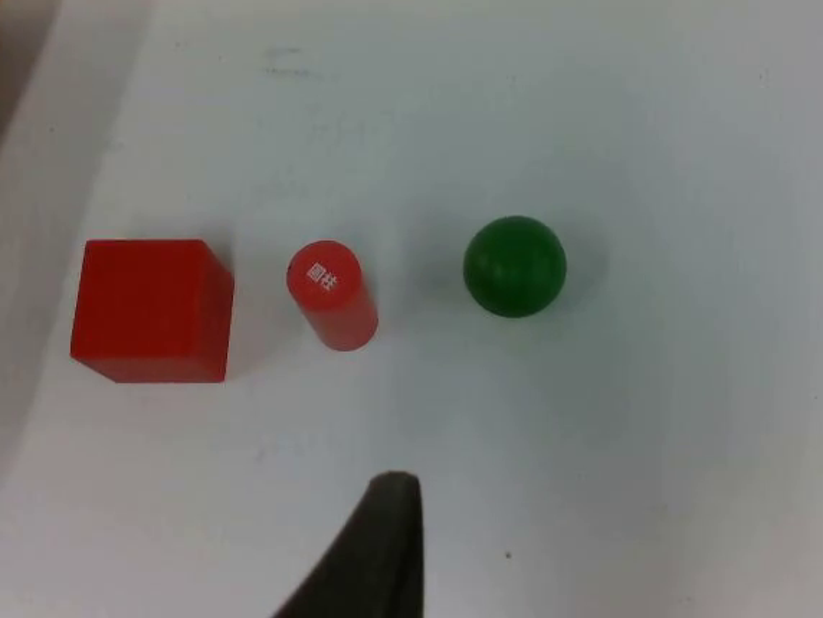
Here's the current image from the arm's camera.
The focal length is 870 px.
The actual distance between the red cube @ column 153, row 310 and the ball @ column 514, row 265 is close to 146 millimetres.
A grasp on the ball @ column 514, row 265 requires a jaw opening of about 44 millimetres.
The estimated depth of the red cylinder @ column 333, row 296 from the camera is 337 millimetres.
